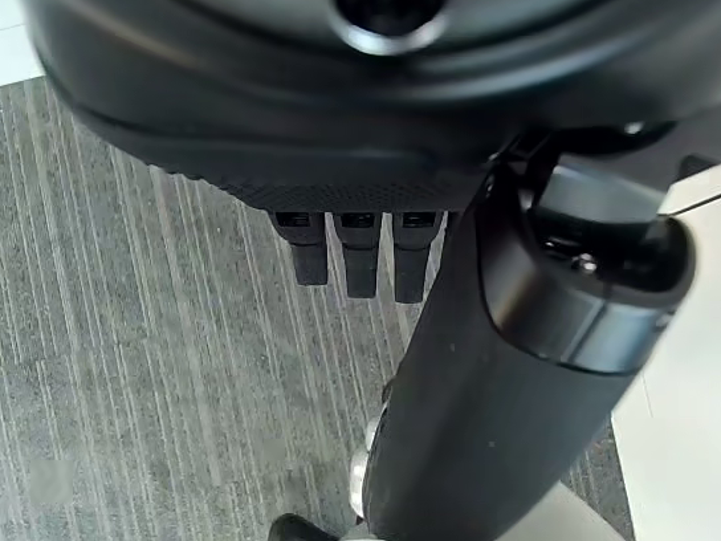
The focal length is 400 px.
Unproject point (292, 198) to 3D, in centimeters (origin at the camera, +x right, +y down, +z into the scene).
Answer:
(-1.5, -1.6, 8.9)

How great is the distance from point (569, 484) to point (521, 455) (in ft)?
1.980

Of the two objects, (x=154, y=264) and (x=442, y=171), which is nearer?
(x=442, y=171)

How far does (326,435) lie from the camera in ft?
1.810

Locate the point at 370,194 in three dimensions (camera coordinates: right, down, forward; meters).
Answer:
(0.002, -0.015, 0.078)

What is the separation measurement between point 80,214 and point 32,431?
305 mm

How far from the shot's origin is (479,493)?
75mm

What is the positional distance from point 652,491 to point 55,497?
785 mm

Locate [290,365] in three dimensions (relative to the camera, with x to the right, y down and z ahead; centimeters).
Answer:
(-9.6, 13.2, 56.0)

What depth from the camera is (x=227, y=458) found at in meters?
0.556

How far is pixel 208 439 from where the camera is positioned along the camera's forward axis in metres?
0.559

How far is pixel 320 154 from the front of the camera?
2.27 inches

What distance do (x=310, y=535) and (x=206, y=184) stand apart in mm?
495

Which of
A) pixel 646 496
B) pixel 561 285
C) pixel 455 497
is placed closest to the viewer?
pixel 561 285

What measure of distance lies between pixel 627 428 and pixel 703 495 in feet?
0.388

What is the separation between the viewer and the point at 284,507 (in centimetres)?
54.8

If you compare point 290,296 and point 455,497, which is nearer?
point 455,497

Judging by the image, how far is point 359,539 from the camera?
119 millimetres

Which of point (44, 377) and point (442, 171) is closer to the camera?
point (442, 171)

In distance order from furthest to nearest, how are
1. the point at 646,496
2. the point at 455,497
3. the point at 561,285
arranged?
the point at 646,496 → the point at 455,497 → the point at 561,285

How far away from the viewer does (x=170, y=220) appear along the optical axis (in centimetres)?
58.0

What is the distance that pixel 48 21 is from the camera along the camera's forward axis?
0.049m

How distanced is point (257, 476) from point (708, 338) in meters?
0.552
